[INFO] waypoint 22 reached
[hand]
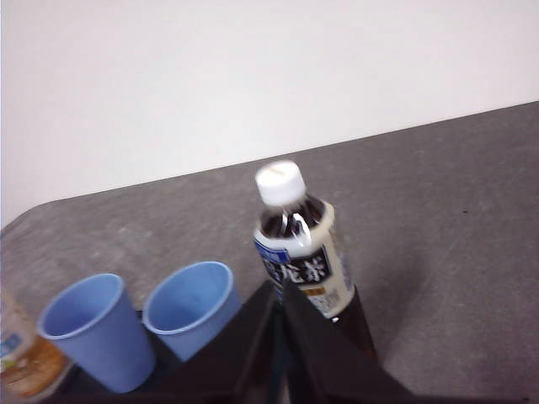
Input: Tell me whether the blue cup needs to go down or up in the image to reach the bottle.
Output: up
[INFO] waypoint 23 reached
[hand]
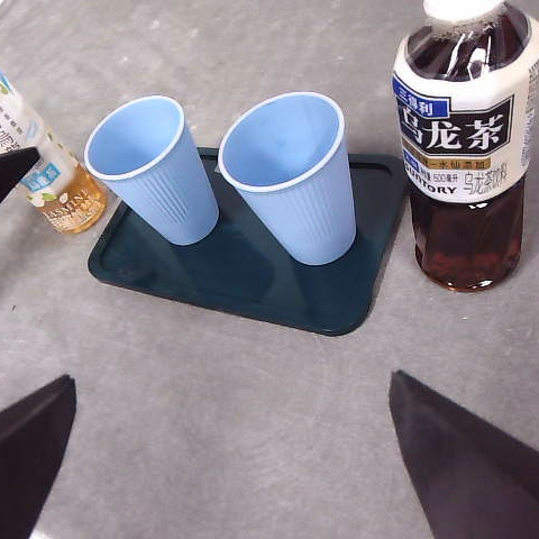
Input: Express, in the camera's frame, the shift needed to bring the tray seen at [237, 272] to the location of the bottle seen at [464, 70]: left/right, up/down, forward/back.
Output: right by 9.1 centimeters, up by 8.5 centimeters, back by 20.5 centimeters
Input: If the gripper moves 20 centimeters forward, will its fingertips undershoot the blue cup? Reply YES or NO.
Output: YES
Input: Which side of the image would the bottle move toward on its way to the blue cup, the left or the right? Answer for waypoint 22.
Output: left
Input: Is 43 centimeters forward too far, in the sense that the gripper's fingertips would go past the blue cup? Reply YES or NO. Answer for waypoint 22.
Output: YES
